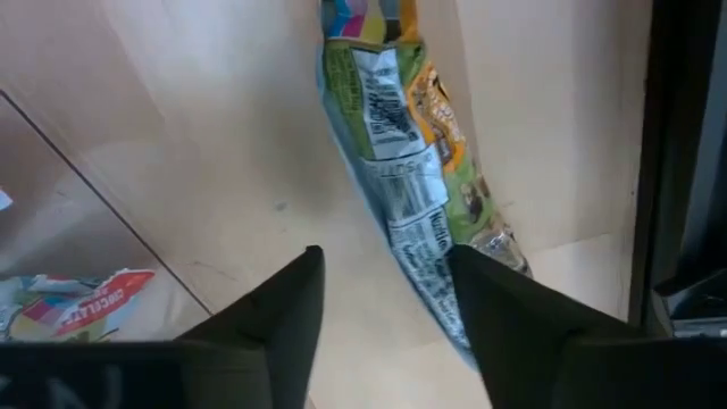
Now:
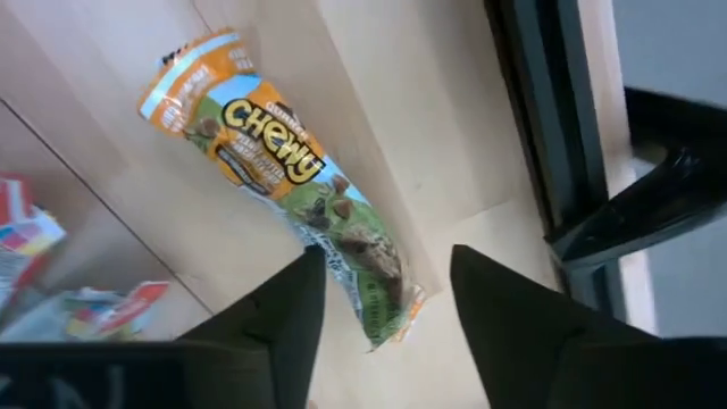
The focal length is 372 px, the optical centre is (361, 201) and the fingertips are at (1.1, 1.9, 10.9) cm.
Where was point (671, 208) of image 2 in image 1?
out of view
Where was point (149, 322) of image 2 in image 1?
[126, 318]
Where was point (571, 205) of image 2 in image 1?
[696, 252]
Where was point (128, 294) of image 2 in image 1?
[100, 285]
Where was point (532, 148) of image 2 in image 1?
[658, 176]
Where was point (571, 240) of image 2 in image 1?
[685, 295]
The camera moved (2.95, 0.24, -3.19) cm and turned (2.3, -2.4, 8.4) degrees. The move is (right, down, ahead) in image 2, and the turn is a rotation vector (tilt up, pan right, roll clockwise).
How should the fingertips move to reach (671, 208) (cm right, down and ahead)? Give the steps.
Same point in image 1: out of view, so can't triangulate
Estimated depth ~ 12.3 cm
Right of the camera ~ 10.4 cm
Down from the camera ~ 0.2 cm
Offset = (right, down, depth) - fingertips = (10.4, 0.2, 12.3) - (1.1, 1.9, 10.9) = (9.3, -1.7, 1.4) cm
Between the fingers? no
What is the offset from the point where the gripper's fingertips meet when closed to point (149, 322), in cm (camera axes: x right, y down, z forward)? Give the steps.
Same point in image 1: (126, 318)
Lens distortion: small
Corrected for the turn = (126, 318) rotated by (-2.3, 2.4, -8.4) degrees = (164, 363)
Disparity in y = 363 - 322 = 41 px
Pixels from centre = 363 - 201 = 162 px
Depth = (focal length * move down - pixels from centre * move ahead) / disparity = (372 * 0.24 - 162 * (-3.19)) / 41 = (89.28 - (-516.78)) / 41 = 606.06 / 41 = 14.8 cm
Right of the camera = (x - centre x) * depth / focal length = (149 - 361) * 14.8 / 372 = -8.4 cm
Down from the camera = (y - centre y) * depth / focal length = (322 - 201) * 14.8 / 372 = 4.8 cm
Offset = (right, down, depth) - fingertips = (-8.4, 4.8, 14.8) - (1.1, 1.9, 10.9) = (-9.5, 2.9, 3.9) cm
Between the fingers? no
